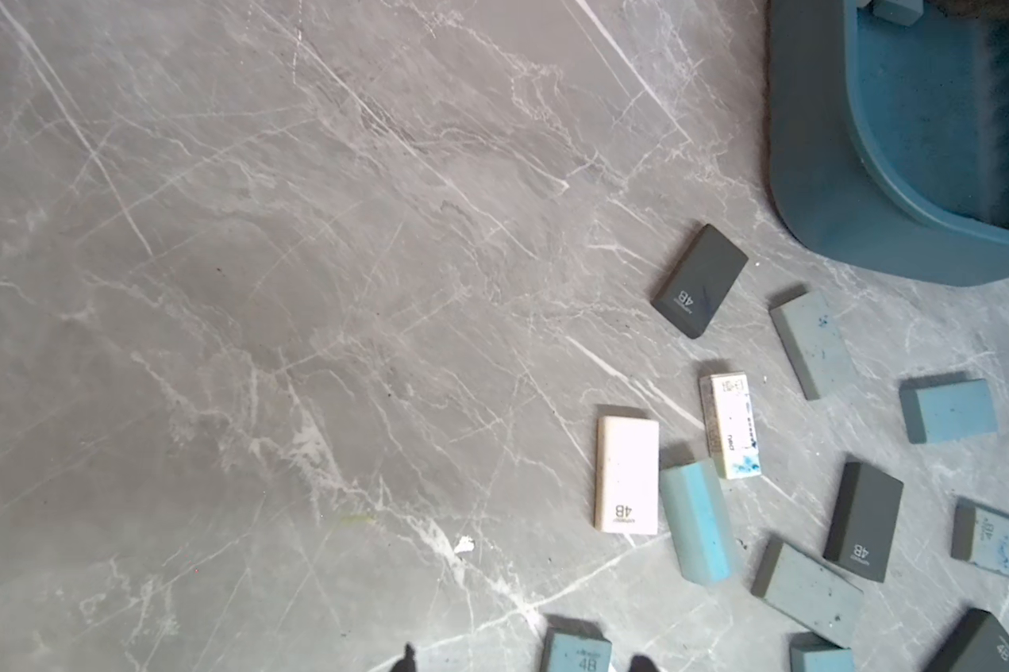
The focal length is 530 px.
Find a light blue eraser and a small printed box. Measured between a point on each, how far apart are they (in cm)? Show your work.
Light blue eraser: pixel (688, 484), depth ≈ 21.8 cm
Small printed box: pixel (725, 388), depth ≈ 23.0 cm
Offset across the image ≈ 4.2 cm
Depth offset = 23.0 - 21.8 = 1.2 cm
Straight-line distance = sqrt(offset across the image^2 + depth offset^2) = sqrt(4.2^2 + 1.2^2) = 4.4 cm
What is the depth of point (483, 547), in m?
0.211
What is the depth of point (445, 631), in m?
0.203
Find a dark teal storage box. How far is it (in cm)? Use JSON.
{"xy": [968, 144], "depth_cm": 29.3}
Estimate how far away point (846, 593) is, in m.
0.231
